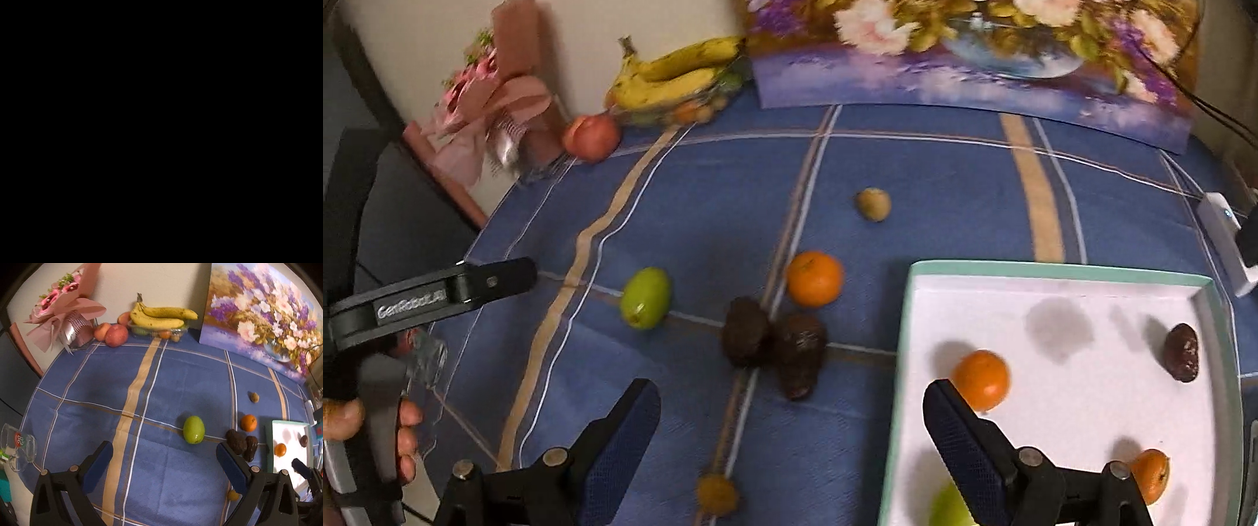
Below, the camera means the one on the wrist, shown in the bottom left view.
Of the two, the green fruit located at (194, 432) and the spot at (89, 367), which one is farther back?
The spot at (89, 367).
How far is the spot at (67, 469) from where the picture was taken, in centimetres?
Approximately 17.7 centimetres.
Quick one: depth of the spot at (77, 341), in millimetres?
Approximately 304 millimetres.
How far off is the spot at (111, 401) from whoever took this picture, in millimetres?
Approximately 250 millimetres.
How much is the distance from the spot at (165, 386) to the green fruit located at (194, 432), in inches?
Approximately 4.8 inches.
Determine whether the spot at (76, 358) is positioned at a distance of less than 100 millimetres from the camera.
No.
